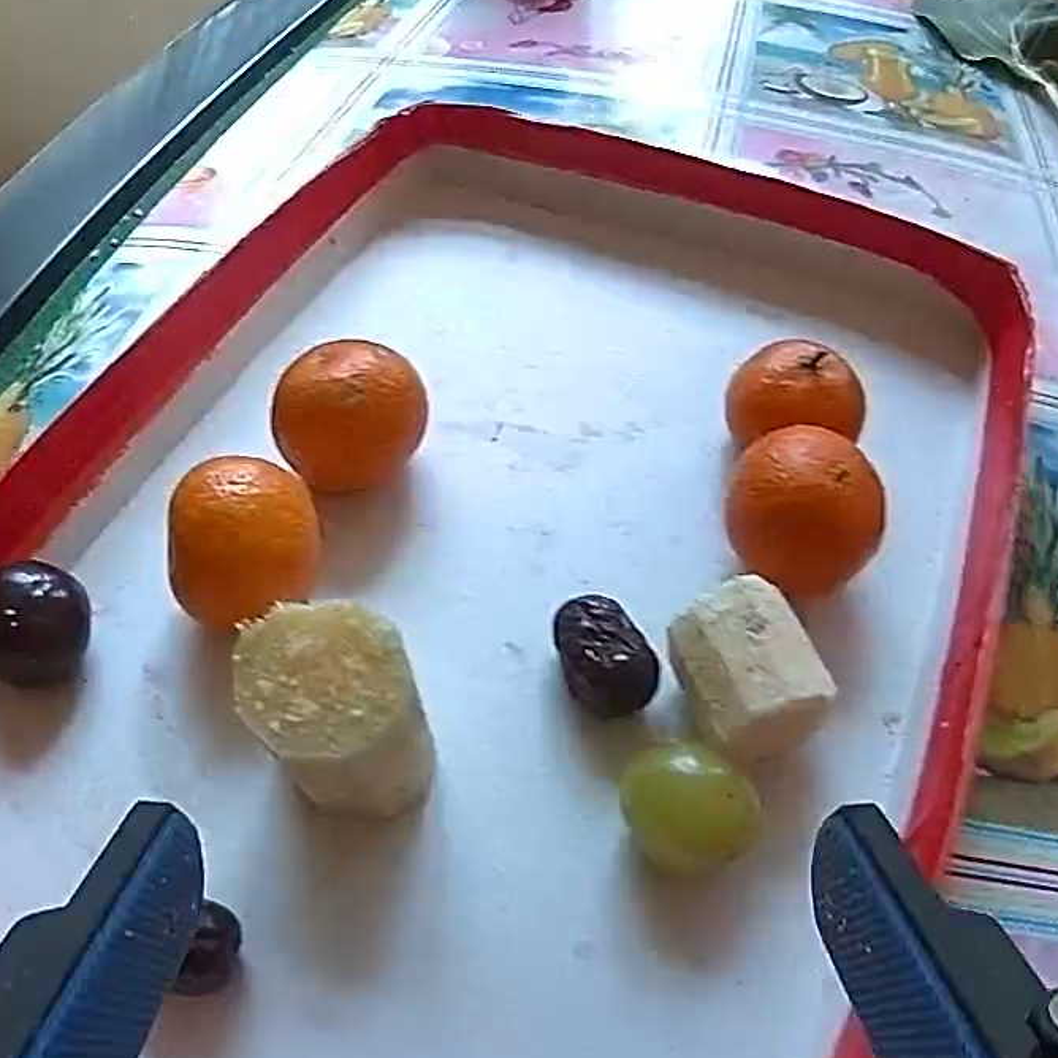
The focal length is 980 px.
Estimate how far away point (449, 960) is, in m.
0.159
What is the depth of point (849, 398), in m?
0.208
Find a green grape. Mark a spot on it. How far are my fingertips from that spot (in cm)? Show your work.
Where the fingertips would meet: at (505, 809), depth ≈ 13.1 cm
Green grape: at (689, 802), depth ≈ 15.7 cm
Forward = object depth − fingertip depth = 15.7 − 13.1 = 2.6 cm
Right of the fingertips ≈ 3.1 cm
Down from the fingertips ≈ 0.6 cm
Total distance = √(forward² + right² + down²) = √(2.6² + 3.1² + 0.6²) = 4.1 cm
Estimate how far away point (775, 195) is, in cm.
25.7
